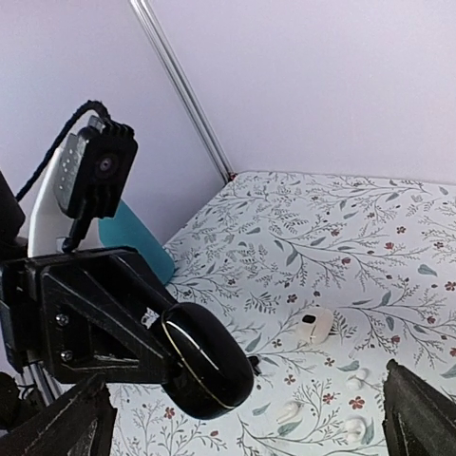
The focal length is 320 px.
The straight-line distance between the gripper tips and the floral cloth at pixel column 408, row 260 is 42 centimetres.
